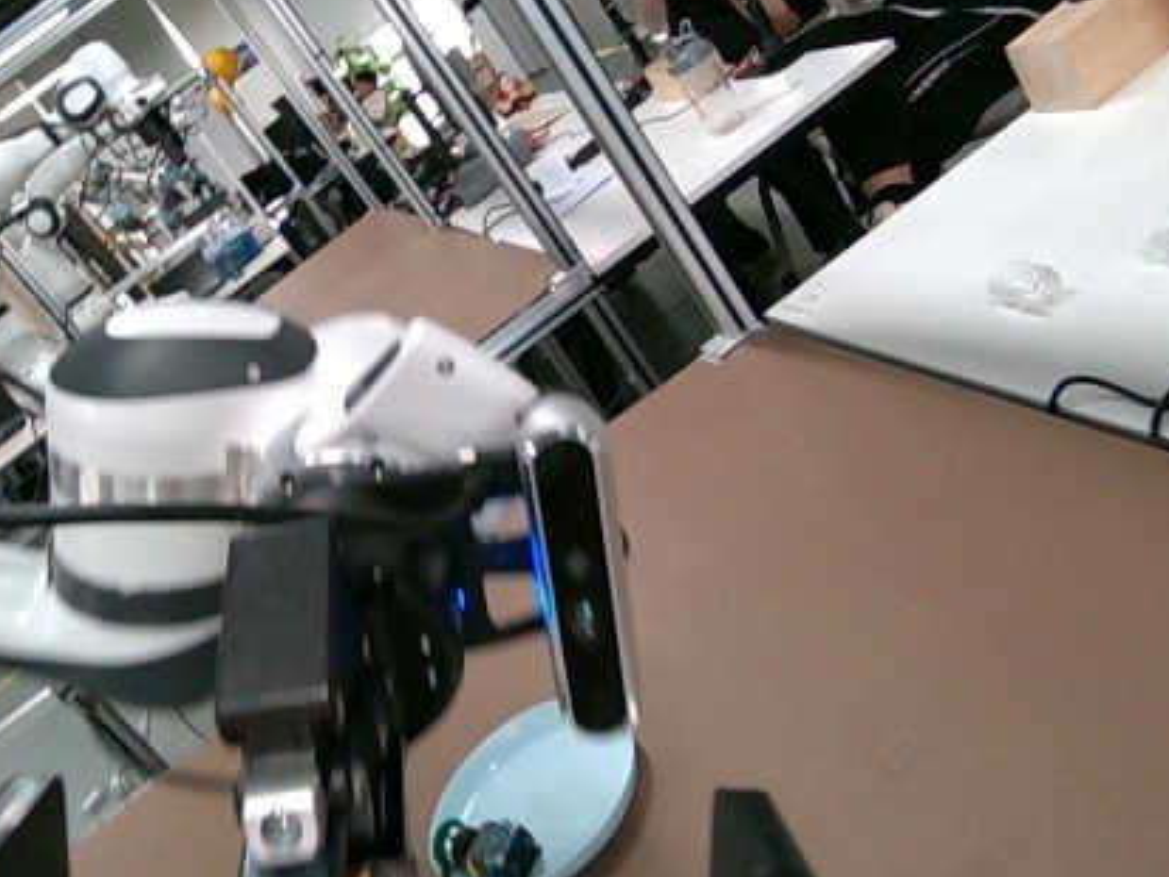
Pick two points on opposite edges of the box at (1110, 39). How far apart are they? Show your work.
Physical size ~ 10.1 cm
Edges: (1083, 4), (1136, 73)
Apparent size = sqrt((1136 - 1083)**2 + (73 - 4)**2) = 87 px
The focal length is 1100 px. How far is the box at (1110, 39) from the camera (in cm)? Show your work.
Depth = focal length * physical size / apparent size = 1100 * 10.1 / 87 = 127.7 cm
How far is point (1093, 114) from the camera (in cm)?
121.9
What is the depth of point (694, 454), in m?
1.161
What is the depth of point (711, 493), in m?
1.075
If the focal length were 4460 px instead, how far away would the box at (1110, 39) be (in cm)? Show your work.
Depth = focal length * physical size / apparent size = 4460 * 10.1 / 87 = 517.8 cm
